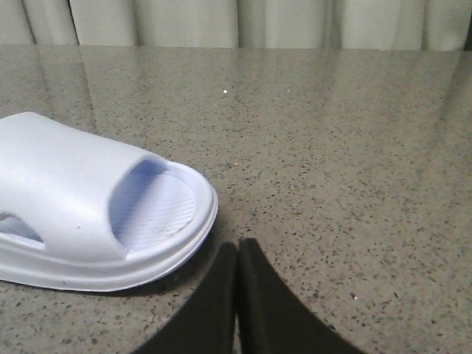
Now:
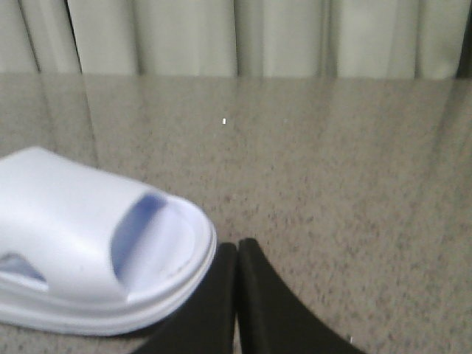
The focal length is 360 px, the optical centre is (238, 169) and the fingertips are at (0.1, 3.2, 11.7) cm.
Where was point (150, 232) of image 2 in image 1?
[149, 195]
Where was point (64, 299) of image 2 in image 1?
[62, 258]
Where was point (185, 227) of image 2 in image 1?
[186, 191]
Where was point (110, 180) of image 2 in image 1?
[108, 145]
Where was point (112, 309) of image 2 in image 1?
[111, 267]
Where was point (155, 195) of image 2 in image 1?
[154, 160]
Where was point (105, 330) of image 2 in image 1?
[105, 288]
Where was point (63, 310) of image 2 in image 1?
[61, 268]
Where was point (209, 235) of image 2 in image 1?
[210, 200]
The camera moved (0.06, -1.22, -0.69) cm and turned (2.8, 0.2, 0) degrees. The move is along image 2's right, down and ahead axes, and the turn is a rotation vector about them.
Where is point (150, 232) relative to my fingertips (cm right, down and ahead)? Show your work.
In image 1: (149, 195)
Lens distortion: small
With the camera's turn undone = (149, 195) rotated by (-2.8, -0.2, 0) degrees = (147, 213)
Disparity in y = 213 - 232 = -19 px
Pixels from centre = 213 - 169 = 44 px
Depth = (focal length * move down - pixels from centre * move ahead) / disparity = (360 * (-1.22) - 44 * (-0.69)) / (-19) = (-439.2 - (-30.36)) / (-19) = -408.84 / (-19) = 21.5 cm
Right of the camera = (x - centre x) * depth / focal length = (150 - 238) * 21.5 / 360 = -5.3 cm
Down from the camera = (y - centre y) * depth / focal length = (232 - 169) * 21.5 / 360 = 3.8 cm
Offset = (right, down, depth) - fingertips = (-5.3, 3.8, 21.5) - (0.1, 3.2, 11.7) = (-5.4, 0.6, 9.8) cm
Between the fingers? no
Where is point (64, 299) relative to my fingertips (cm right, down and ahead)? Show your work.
In image 1: (62, 258)
Lens distortion: small
With the camera's turn undone = (62, 258) rotated by (-2.8, -0.2, 0) degrees = (58, 277)
Disparity in y = 277 - 299 = -22 px
Pixels from centre = 277 - 169 = 108 px
Depth = (focal length * move down - pixels from centre * move ahead) / disparity = (360 * (-1.22) - 108 * (-0.69)) / (-22) = (-439.2 - (-74.52)) / (-22) = -364.68 / (-22) = 16.6 cm
Right of the camera = (x - centre x) * depth / focal length = (64 - 238) * 16.6 / 360 = -8.0 cm
Down from the camera = (y - centre y) * depth / focal length = (299 - 169) * 16.6 / 360 = 6.0 cm
Offset = (right, down, depth) - fingertips = (-8.0, 6.0, 16.6) - (0.1, 3.2, 11.7) = (-8.1, 2.8, 4.9) cm
Between the fingers? no
